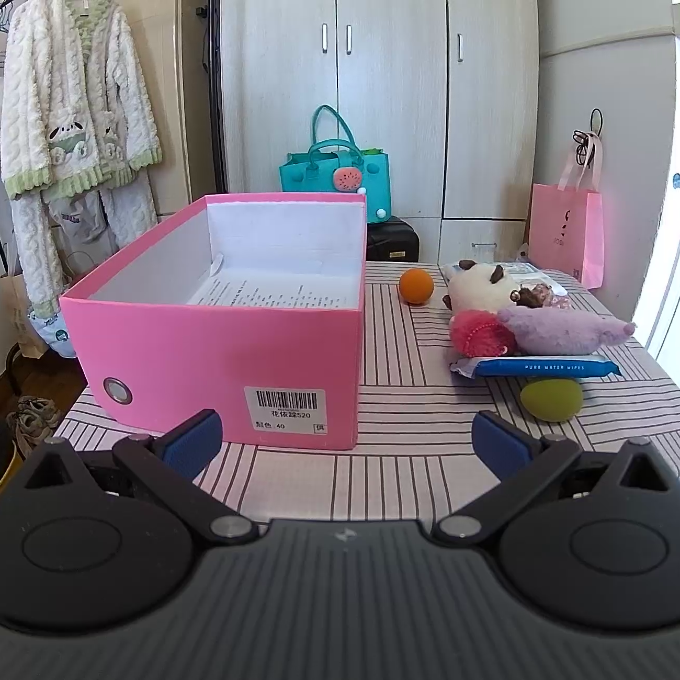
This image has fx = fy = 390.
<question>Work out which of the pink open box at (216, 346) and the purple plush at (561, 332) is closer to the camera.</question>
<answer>the pink open box</answer>
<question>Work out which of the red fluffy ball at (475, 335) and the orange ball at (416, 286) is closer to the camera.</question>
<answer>the red fluffy ball</answer>
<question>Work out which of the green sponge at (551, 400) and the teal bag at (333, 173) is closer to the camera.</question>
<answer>the green sponge</answer>
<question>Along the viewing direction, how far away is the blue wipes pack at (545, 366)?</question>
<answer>roughly 25.7 centimeters</answer>
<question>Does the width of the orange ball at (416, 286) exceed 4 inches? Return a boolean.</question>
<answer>false</answer>
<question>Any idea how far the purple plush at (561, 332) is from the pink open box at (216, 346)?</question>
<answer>roughly 23.9 centimeters</answer>
